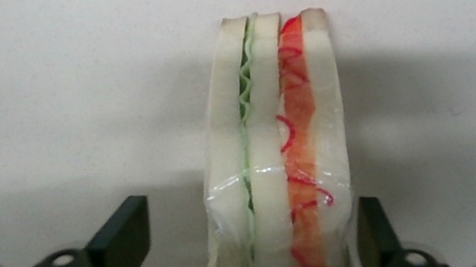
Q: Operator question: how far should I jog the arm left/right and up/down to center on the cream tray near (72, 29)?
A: left 8.4 cm / up 6.9 cm
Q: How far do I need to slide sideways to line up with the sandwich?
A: right 0.9 cm
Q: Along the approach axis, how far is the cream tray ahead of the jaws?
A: 3.2 cm
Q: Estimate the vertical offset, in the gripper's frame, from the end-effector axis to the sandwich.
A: up 2.7 cm
